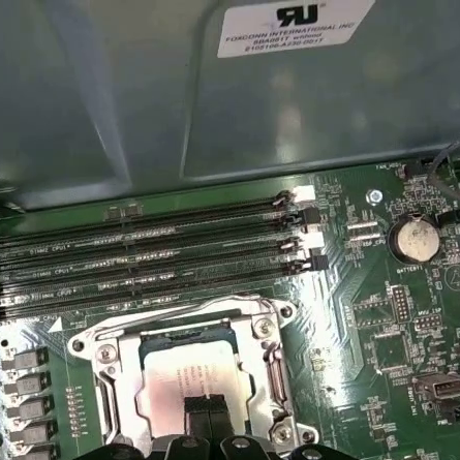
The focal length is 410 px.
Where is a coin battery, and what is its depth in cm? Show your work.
Pixel: (415, 240)
Edge pixels: (394, 256), (434, 226)
Size in the image = sqrt((434 - 394)^2 + (256 - 226)^2) = 50 px
Physical size: about 2.3 cm
Depth = focal length * physical size / size in the image = 410 * 2.3 / 50 = 18.9 cm
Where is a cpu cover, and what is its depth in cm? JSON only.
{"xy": [114, 364], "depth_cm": 17.7}
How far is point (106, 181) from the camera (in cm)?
17.4
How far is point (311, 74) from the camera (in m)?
0.105
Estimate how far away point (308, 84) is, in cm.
11.0
